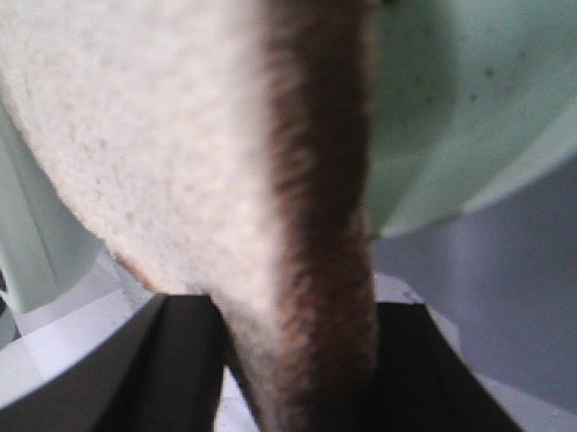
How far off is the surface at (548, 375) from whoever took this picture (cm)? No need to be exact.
11 cm

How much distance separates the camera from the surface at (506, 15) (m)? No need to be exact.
0.08 m

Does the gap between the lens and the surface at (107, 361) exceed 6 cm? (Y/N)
Y

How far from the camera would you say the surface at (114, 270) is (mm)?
308 mm

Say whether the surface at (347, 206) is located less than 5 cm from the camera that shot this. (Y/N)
N

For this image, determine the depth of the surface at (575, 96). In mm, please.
79 mm

